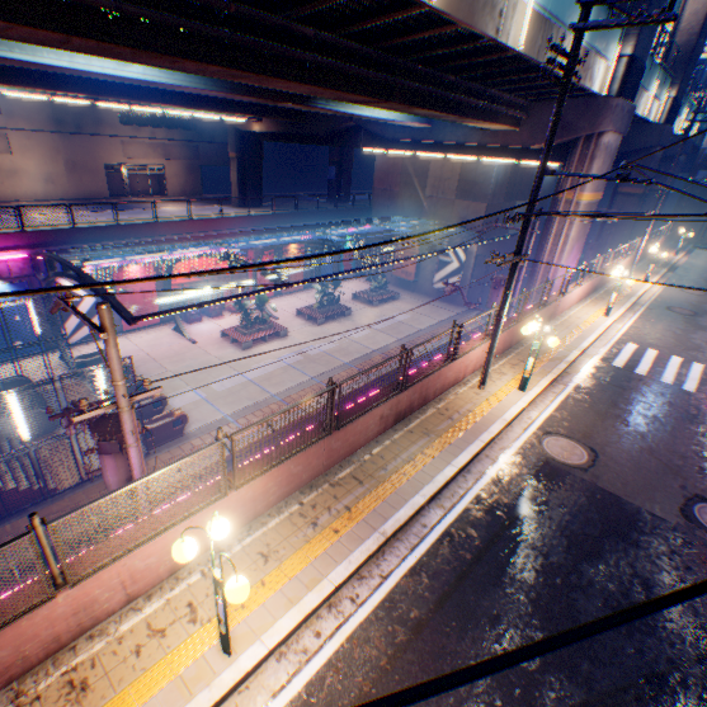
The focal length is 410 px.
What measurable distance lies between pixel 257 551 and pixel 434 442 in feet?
16.8

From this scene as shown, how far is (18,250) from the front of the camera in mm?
21281

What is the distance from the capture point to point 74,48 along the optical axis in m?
8.67

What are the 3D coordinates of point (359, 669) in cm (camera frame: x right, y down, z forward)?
(8, 453, 570)

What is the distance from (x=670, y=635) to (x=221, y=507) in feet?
24.9

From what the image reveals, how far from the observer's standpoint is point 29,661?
4.96 metres

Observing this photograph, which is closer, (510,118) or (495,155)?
(510,118)

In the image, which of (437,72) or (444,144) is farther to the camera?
(444,144)

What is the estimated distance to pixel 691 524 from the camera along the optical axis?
893cm

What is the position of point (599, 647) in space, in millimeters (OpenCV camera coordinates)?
(3805, 4581, 6381)

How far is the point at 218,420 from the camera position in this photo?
19.9m

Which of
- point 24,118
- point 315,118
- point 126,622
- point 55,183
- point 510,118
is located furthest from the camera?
point 55,183

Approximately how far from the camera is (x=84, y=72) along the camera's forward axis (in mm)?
12363

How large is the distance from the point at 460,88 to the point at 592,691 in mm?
19507

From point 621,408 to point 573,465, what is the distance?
13.6 feet

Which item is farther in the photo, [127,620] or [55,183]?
[55,183]

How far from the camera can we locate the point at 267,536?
7.27m

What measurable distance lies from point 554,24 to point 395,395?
45.7 feet

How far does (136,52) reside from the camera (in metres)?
8.62

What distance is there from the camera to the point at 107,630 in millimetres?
5553

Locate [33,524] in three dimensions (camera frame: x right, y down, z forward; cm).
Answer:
(-378, 203, 456)

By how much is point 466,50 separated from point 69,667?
18.7 metres

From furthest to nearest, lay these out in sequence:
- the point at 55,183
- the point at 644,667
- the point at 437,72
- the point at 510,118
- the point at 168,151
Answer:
1. the point at 168,151
2. the point at 55,183
3. the point at 510,118
4. the point at 437,72
5. the point at 644,667
